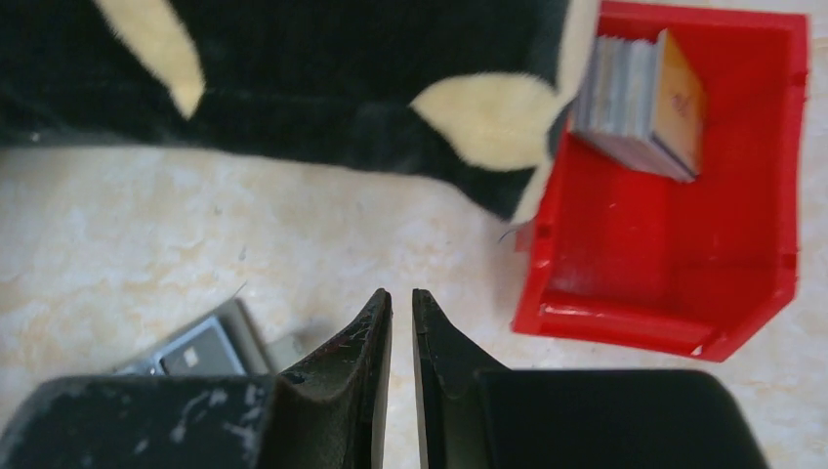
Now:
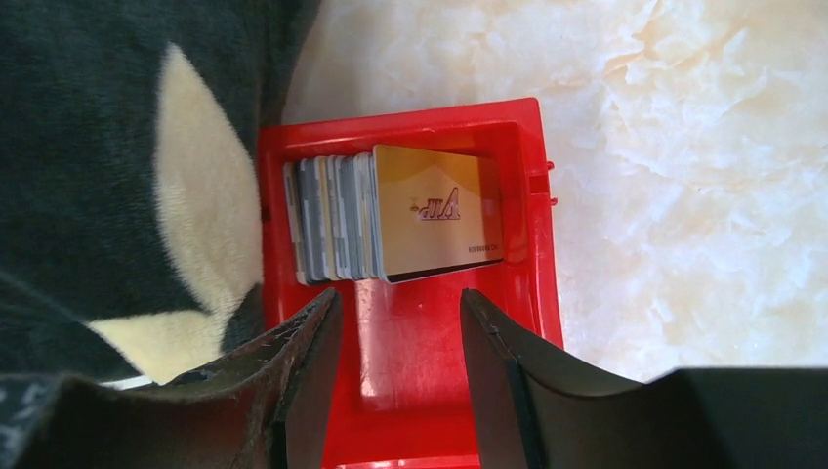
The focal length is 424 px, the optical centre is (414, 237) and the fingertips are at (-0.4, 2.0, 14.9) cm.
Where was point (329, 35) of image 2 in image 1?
out of view
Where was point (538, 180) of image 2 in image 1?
[802, 76]
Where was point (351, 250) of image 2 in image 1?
[618, 110]
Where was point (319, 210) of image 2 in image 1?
[598, 75]
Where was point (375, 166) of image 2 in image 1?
[658, 49]
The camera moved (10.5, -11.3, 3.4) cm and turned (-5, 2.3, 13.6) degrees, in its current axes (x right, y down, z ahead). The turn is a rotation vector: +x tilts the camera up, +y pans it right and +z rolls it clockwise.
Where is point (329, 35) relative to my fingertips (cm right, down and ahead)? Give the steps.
Same point in image 1: out of view, so can't triangulate
Depth by eye ≈ 25.2 cm
Right of the camera = (x - centre x) * depth / focal length = (329 - 414) * 25.2 / 424 = -5.1 cm
Down from the camera = (y - centre y) * depth / focal length = (35 - 237) * 25.2 / 424 = -12.0 cm
From the fingertips = (right, down, depth) - fingertips = (-5.1, -12.0, 25.2) - (-0.4, 2.0, 14.9) = (-4.7, -14.0, 10.3) cm
Between the fingers? no
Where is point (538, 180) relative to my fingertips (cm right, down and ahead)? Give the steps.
Same point in image 1: (802, 76)
Lens distortion: small
Without the rotation = (802, 76) rotated by (5, -2.3, -13.6) degrees = (736, -49)
Parallax in y = -49 - 180 = -229 px
Pixels from centre = -49 - 237 = -286 px
Depth = (focal length * move down - pixels from centre * move ahead) / parallax = (424 * (-11.3) - (-286) * 3.4) / (-229) = (-4791.2 - (-972.4)) / (-229) = -3818.8 / (-229) = 16.7 cm
Right of the camera = (x - centre x) * depth / focal length = (538 - 414) * 16.7 / 424 = 4.9 cm
Down from the camera = (y - centre y) * depth / focal length = (180 - 237) * 16.7 / 424 = -2.2 cm
From the fingertips = (right, down, depth) - fingertips = (4.9, -2.2, 16.7) - (-0.4, 2.0, 14.9) = (5.3, -4.2, 1.8) cm
Between the fingers? no
